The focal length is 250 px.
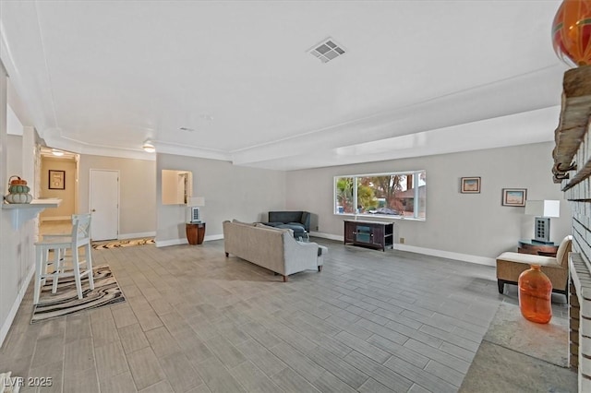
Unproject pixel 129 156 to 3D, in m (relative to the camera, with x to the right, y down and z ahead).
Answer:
(-4.95, -1.20, 7.58)

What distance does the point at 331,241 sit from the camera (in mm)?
7676

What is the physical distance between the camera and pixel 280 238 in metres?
4.05

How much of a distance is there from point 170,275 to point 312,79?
12.5ft

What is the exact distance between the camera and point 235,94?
3.28 metres

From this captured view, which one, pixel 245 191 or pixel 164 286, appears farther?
pixel 245 191

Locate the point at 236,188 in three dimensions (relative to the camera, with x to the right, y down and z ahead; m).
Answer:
(-1.88, -0.25, 8.13)

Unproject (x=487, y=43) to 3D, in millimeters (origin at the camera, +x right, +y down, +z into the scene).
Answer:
(1621, -1293, 2146)

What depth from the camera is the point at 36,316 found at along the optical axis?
2811mm

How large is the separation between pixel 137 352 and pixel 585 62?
320 centimetres

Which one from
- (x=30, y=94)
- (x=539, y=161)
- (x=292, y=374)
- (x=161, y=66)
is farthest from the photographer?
(x=539, y=161)

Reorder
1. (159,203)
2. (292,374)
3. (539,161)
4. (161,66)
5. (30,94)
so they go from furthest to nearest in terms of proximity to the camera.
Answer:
(159,203), (539,161), (30,94), (161,66), (292,374)

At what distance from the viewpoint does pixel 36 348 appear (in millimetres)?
2287

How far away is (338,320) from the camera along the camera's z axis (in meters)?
2.82

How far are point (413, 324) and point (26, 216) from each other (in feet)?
15.3

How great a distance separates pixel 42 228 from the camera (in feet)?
28.5

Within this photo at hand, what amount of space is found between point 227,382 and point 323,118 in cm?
366

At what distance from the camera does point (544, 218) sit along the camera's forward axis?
4.26 m

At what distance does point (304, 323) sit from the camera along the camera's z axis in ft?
9.04

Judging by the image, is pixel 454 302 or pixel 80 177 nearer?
pixel 454 302

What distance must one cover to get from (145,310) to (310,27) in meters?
3.47

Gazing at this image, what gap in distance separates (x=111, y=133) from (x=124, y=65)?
356cm

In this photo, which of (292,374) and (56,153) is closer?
(292,374)
